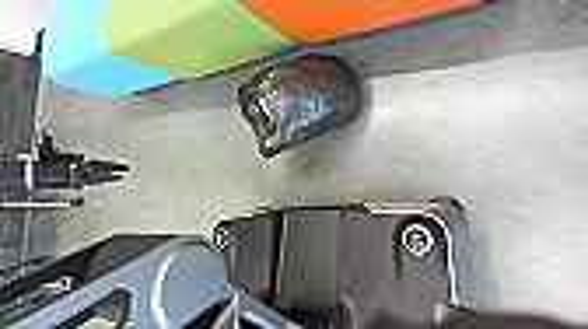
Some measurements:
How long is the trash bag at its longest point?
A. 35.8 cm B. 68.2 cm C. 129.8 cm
A. 35.8 cm
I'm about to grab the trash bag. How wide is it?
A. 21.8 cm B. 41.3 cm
A. 21.8 cm
